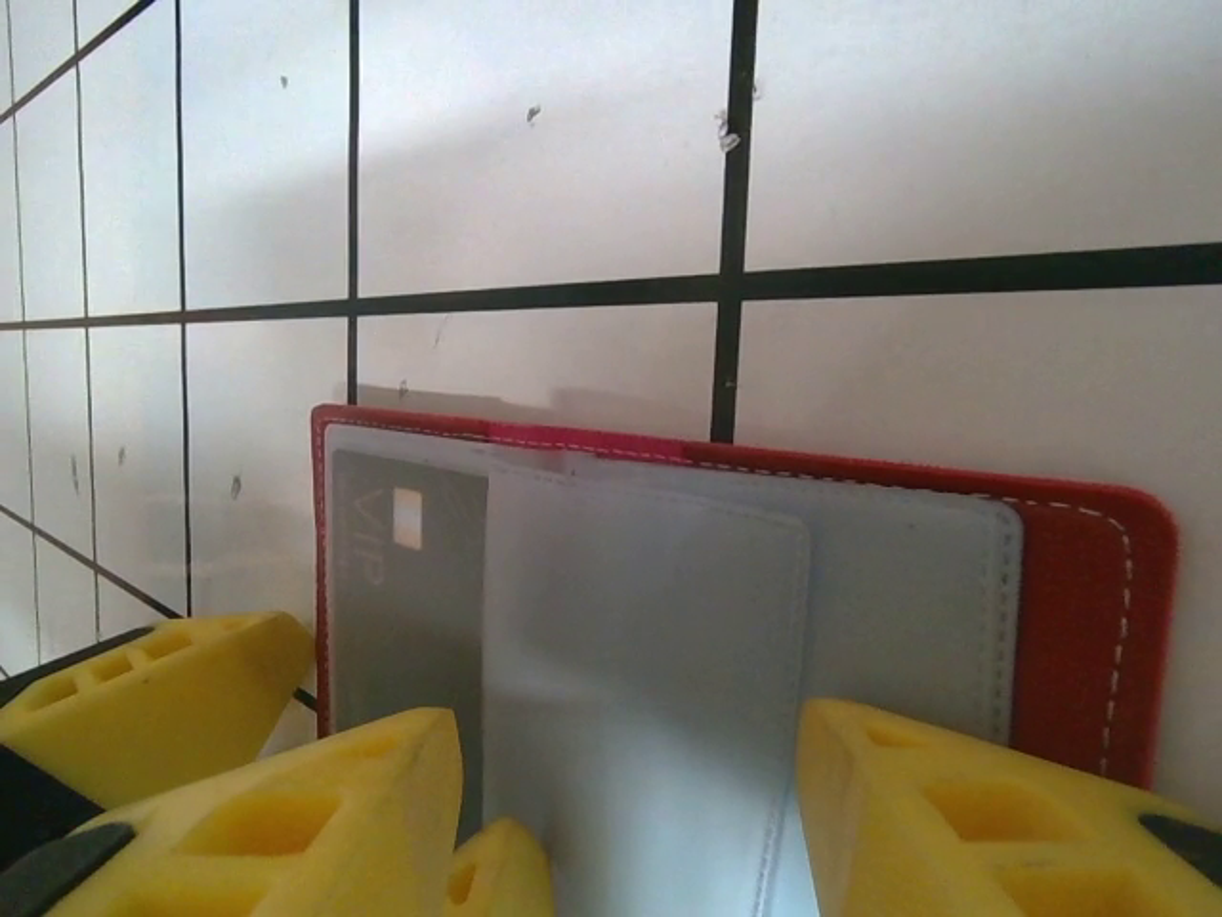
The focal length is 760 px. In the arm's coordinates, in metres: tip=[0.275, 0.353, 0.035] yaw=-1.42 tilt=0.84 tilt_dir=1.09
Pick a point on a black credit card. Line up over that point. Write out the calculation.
Black credit card: pixel (409, 520)
Going straight down, the gripper lands at: (706, 710)
Error right in the picture: about -0.068 m
Error up in the picture: about 0.024 m
Picture right, in the arm's axes = (cos(yaw), sin(yaw)) = (cos(-1.42), sin(-1.42)) = (0.150, -0.989)
Picture up, in the arm's axes = (-sin(yaw), cos(yaw)) = (0.989, 0.150)
Move = error right * picture right + error up * picture up = -0.068 * (0.150, -0.989) + 0.024 * (0.989, 0.150) = (0.014, 0.071) m
Goal = tip + move = (0.275, 0.353) + (0.014, 0.071) = (0.289, 0.424) m
Length of the move = sqrt(0.014^2 + 0.071^2) = 0.072 m
Lined up already (within 0.02 m)? 0.072 >= 0.02, so no
